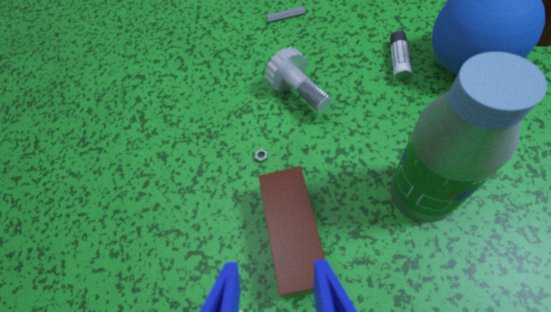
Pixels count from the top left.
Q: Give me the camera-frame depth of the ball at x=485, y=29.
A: 21.1 cm
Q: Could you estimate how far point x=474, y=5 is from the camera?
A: 21.4 cm
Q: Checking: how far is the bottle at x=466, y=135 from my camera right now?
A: 13.3 cm
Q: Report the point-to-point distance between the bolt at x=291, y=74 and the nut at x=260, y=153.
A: 7.2 cm
